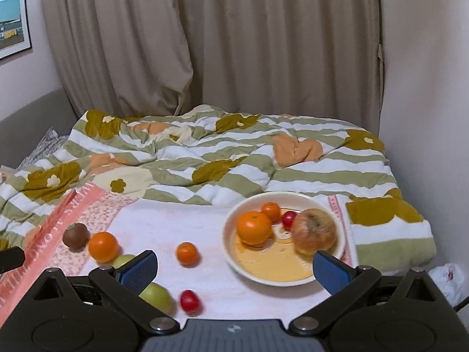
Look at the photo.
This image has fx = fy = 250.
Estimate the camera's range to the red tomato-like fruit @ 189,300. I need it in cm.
30.8 centimeters.
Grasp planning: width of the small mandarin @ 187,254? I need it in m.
0.038 meters.
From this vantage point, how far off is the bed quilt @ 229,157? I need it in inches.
39.1 inches.
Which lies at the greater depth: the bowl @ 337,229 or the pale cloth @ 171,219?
The pale cloth.
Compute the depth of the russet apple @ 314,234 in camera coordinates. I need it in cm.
33.0 centimeters.
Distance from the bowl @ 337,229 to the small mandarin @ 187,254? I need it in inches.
9.7 inches.
